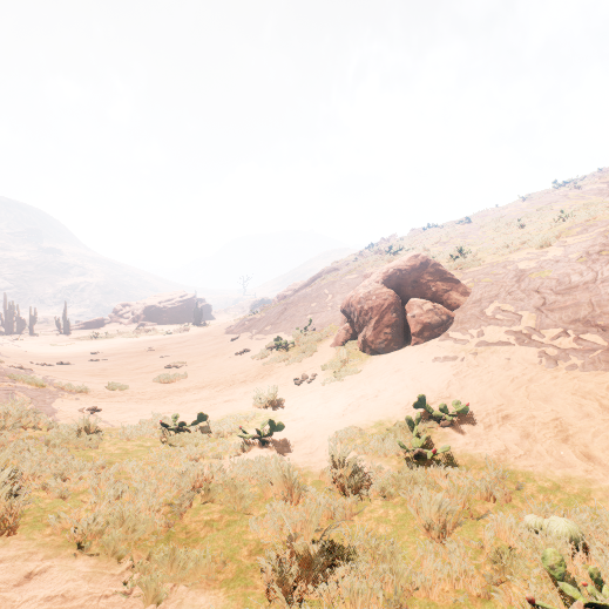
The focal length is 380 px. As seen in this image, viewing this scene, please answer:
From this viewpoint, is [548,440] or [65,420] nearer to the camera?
[548,440]

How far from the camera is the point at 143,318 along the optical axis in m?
55.0

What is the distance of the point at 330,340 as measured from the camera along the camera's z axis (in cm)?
1278

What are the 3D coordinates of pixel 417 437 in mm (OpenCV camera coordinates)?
(1667, 1956, 5499)

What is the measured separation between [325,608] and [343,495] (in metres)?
1.69

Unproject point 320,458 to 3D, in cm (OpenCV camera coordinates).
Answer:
(23, 211, 519)

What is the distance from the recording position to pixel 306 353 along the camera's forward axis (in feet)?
39.7

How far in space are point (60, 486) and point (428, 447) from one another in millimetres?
4376

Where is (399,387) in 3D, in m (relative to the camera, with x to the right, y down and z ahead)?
(1.97, 1.72, 7.71)

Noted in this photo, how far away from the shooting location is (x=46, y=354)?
20.8 meters

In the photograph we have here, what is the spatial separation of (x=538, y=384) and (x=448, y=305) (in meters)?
4.57

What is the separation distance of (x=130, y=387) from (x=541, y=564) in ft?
33.7

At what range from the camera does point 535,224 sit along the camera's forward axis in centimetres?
1529

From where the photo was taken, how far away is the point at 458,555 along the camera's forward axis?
9.68ft

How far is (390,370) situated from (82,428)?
6159mm

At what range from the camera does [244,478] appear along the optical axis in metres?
4.64

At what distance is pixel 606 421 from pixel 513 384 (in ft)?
5.44

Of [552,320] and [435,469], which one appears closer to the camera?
[435,469]

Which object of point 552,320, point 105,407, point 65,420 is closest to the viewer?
point 65,420

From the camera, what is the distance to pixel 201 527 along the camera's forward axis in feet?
12.0

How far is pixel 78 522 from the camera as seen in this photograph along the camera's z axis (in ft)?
11.0

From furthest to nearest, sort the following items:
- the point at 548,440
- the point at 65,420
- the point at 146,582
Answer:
the point at 65,420
the point at 548,440
the point at 146,582
